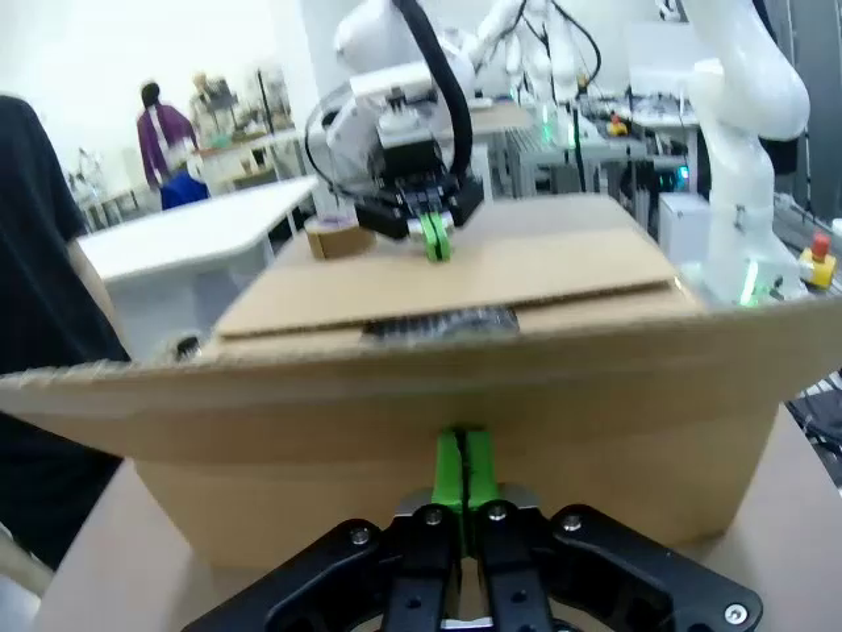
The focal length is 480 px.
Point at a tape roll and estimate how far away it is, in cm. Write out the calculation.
Location: (334, 240)
Opposite edges: (308, 238), (374, 238)
Span in the image = 374 − 308 = 66 px
Actual span ≈ 10.7 cm
Distance = focal length × actual span ÷ span in the image = 480 × 10.7 ÷ 66 = 77.8 cm
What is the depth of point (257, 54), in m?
4.299
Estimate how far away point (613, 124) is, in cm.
214.9
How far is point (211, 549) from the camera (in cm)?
26.9
